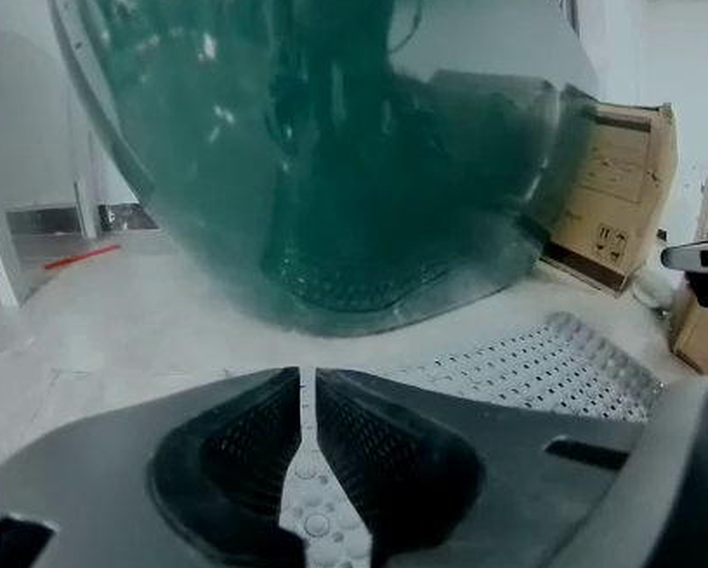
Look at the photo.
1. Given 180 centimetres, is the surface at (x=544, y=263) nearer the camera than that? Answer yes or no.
yes
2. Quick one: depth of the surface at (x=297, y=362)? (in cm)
36.2 centimetres
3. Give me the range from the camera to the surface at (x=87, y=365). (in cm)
26.0 centimetres
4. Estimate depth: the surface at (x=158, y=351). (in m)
0.322 metres
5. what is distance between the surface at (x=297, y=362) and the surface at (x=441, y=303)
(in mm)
268 millimetres
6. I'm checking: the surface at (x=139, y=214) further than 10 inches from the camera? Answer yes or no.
yes
